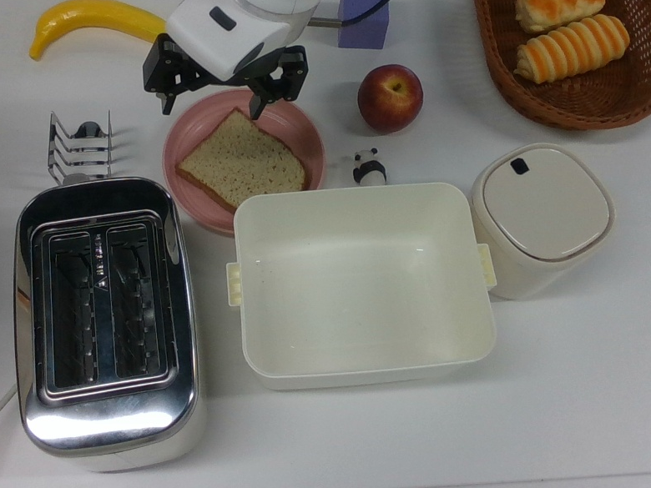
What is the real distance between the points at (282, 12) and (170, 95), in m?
0.188
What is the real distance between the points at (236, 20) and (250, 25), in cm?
1.2
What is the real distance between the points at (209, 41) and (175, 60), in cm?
12.3
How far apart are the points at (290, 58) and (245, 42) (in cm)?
13.9
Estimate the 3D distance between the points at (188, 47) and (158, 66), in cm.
10.8
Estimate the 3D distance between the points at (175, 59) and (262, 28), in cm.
13.3
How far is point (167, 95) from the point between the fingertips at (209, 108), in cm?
5.8
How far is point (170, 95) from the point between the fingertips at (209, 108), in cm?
6.3
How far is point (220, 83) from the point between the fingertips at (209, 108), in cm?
6.6
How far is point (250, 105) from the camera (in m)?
0.775
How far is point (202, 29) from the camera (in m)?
0.555
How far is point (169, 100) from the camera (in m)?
0.719
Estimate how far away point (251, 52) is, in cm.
56.5
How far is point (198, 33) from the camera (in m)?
0.554
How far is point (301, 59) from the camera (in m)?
0.694
